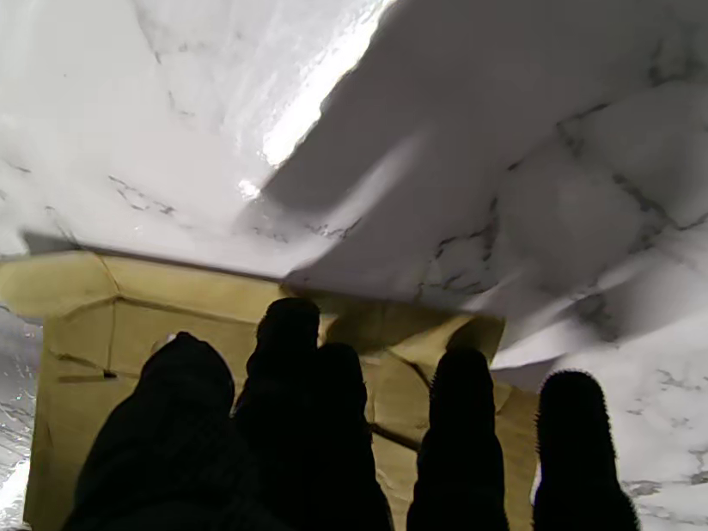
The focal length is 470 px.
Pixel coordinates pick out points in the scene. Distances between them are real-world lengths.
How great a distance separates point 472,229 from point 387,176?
29 mm

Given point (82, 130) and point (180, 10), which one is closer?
point (180, 10)

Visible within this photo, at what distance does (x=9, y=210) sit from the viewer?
16.6 cm

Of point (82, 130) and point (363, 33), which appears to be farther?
point (82, 130)

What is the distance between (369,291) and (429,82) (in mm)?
67

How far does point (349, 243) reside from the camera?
0.480 feet

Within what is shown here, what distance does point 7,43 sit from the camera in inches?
4.99

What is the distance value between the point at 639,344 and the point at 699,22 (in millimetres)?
93

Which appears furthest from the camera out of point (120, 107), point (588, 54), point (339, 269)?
point (339, 269)

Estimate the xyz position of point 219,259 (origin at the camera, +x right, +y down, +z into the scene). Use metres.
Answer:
(-0.046, -0.002, 0.161)

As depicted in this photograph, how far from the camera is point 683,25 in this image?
0.096 metres

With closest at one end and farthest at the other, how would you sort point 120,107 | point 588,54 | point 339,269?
point 588,54 < point 120,107 < point 339,269

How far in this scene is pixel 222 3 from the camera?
111 millimetres

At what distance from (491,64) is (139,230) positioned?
12.0cm

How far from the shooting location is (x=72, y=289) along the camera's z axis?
169mm

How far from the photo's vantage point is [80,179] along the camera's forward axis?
0.151 metres

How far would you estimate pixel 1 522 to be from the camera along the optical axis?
441 mm

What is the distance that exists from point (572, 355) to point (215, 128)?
0.133 metres

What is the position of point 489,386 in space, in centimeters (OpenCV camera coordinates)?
(3.9, 3.5, 13.4)

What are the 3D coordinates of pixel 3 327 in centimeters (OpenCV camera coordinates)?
(-16.4, 2.9, 21.5)

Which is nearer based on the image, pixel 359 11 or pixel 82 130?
pixel 359 11

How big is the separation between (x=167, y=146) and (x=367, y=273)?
2.77 inches

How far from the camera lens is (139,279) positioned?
0.166 metres
